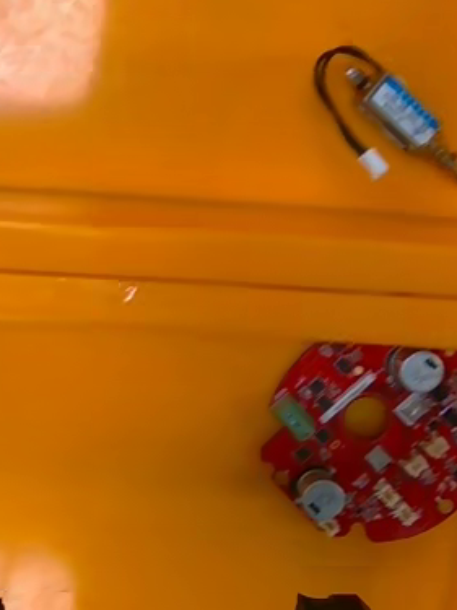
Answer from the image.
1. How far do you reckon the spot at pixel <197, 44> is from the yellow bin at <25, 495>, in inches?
Straight line: 7.6in.
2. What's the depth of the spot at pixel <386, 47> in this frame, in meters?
That's 0.245m.
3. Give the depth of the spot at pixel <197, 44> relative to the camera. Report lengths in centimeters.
Around 23.4cm.
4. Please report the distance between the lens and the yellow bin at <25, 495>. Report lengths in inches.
About 10.3in from the camera.
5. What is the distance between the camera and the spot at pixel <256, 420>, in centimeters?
It's roughly 26.9cm from the lens.
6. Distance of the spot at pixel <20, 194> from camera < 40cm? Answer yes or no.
yes
